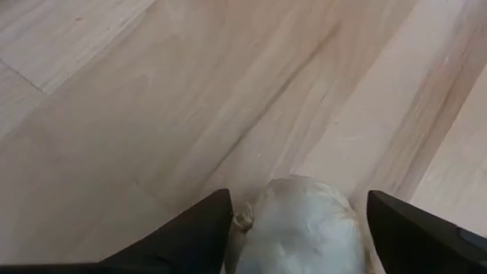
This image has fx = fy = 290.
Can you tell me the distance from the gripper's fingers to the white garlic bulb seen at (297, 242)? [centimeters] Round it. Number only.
4

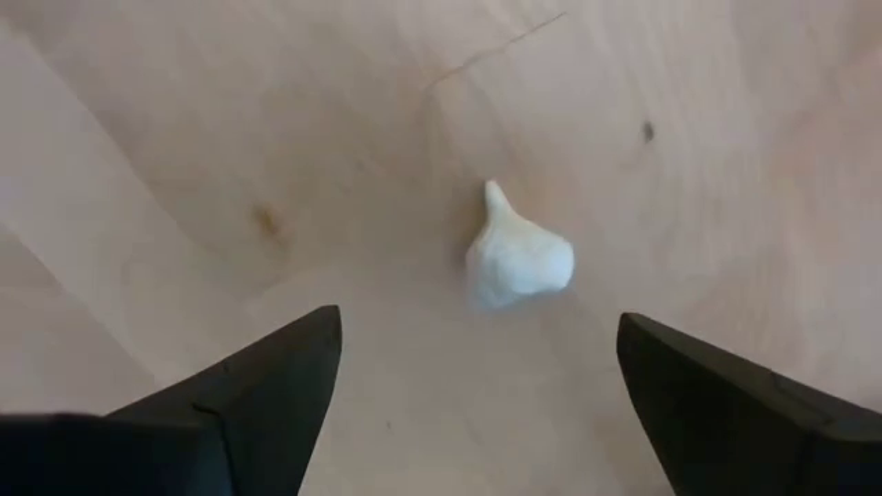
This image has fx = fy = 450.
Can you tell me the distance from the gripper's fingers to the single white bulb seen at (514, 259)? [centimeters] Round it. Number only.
3

